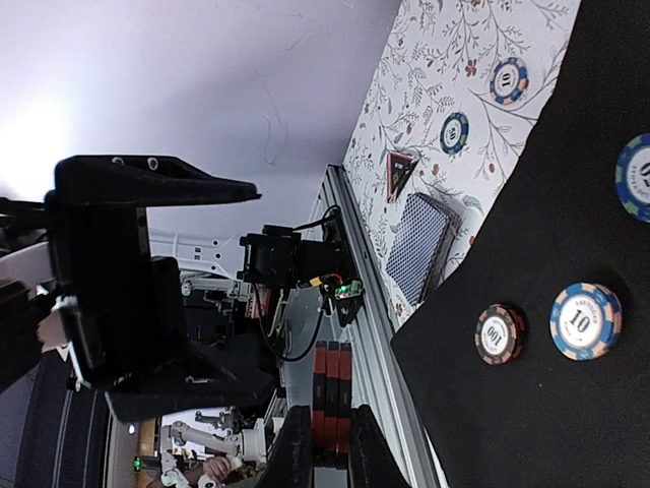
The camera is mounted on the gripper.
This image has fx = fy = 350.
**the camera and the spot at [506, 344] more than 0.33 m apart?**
nope

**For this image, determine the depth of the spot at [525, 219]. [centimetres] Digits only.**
20.3

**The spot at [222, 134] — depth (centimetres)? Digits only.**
59.4

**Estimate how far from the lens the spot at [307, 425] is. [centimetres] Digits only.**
8.0

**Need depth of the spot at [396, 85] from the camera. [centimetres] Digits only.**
41.3

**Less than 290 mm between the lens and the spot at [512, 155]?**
yep

